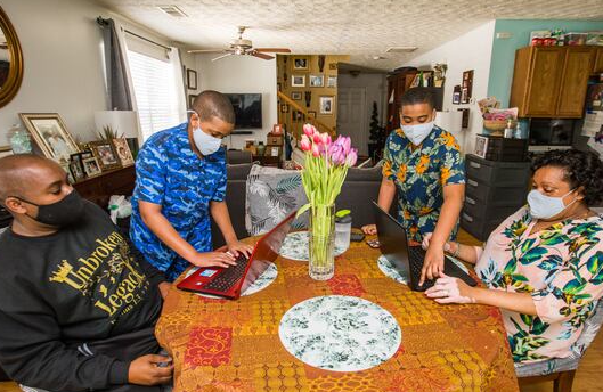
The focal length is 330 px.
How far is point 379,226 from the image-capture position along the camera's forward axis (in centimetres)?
134

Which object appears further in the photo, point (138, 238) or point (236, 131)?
point (236, 131)

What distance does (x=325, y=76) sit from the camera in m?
7.24

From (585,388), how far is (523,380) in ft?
2.99

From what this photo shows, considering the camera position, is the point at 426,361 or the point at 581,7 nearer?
the point at 426,361

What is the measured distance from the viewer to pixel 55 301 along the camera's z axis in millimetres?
940

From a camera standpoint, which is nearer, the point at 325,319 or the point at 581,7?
the point at 325,319

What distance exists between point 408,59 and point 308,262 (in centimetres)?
667

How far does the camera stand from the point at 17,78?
2427 millimetres

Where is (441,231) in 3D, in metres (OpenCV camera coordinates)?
(0.55, 0.14, 1.27)

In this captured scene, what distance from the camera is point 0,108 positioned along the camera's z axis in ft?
7.61

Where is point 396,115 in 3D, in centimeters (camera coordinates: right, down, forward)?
(206, -174, 704)

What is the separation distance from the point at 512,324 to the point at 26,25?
11.9ft

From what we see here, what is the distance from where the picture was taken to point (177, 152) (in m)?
1.42

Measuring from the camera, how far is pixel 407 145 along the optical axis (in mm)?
1714

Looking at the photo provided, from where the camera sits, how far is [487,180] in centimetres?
351

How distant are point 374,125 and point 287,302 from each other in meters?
8.54

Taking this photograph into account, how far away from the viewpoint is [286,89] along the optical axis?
24.3 ft

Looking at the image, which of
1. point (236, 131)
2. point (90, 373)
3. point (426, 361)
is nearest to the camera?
point (426, 361)

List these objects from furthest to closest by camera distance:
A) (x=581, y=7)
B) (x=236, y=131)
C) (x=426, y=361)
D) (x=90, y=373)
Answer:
(x=236, y=131), (x=581, y=7), (x=90, y=373), (x=426, y=361)

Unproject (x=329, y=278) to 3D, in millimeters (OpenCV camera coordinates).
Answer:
(104, 296, 1178)

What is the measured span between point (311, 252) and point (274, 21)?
3.53 m

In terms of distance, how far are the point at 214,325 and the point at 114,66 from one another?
11.5 ft
